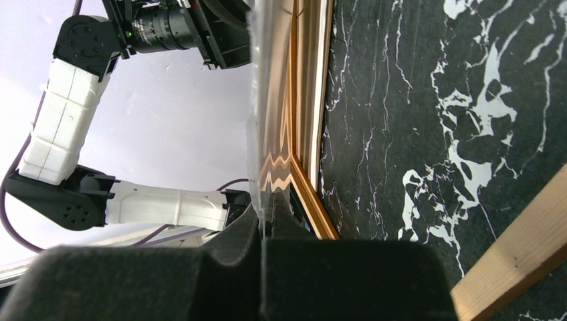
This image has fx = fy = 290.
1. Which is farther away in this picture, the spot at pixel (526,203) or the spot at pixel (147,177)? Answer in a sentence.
I'd go with the spot at pixel (147,177).
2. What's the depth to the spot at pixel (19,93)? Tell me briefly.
Depth: 0.640 m.
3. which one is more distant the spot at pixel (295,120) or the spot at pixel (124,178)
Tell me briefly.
The spot at pixel (124,178), I'd say.
